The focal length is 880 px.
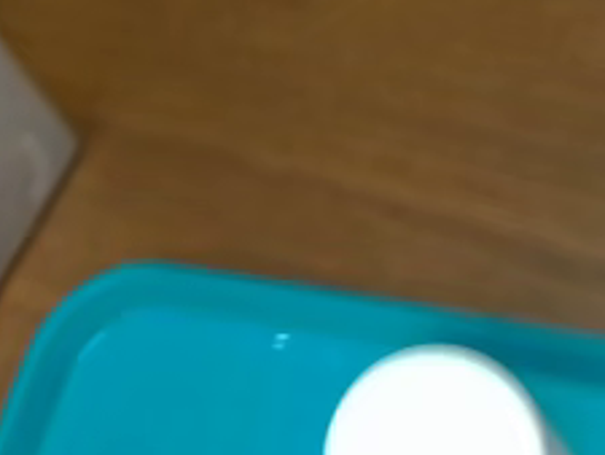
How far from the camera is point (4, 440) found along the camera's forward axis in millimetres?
349

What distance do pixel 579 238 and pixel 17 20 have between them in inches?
13.06

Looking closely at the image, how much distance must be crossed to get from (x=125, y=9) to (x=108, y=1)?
0.014 metres

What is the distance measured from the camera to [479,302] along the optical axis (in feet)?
1.078

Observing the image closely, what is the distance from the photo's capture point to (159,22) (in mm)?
450

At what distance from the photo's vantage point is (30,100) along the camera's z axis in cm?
38.7

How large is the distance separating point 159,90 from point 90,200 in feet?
0.214

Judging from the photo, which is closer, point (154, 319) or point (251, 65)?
point (154, 319)

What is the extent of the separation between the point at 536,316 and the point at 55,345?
195 millimetres

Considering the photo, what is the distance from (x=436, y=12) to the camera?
396mm

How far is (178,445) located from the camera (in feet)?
1.112

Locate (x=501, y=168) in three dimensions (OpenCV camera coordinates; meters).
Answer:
(0.079, -0.024, 0.351)

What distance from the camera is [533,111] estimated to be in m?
0.357

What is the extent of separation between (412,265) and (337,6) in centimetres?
14.2

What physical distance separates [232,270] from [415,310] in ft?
0.284

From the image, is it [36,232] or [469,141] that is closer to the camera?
[469,141]

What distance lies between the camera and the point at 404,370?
23.3 centimetres

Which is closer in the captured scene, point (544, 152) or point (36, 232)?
point (544, 152)

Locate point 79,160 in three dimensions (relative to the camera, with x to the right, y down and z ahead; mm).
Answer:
(-109, -33, 424)

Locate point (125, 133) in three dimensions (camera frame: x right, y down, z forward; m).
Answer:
(-0.087, -0.046, 0.423)

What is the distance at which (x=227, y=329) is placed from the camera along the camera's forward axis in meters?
0.355
